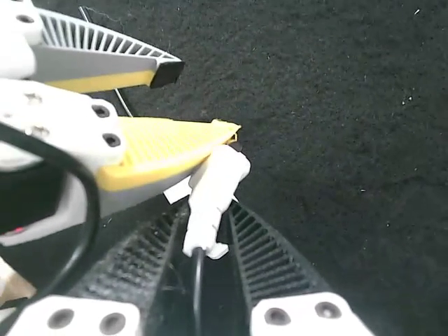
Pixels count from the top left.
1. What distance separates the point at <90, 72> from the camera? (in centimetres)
I'd say 11.6 cm.
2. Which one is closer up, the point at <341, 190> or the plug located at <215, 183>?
The plug located at <215, 183>, it seems.
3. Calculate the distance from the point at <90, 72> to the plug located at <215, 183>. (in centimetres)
Just about 6.1 cm.
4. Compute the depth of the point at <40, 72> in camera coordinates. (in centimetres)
About 10.4 cm from the camera.
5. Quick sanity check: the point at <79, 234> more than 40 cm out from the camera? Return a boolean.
false
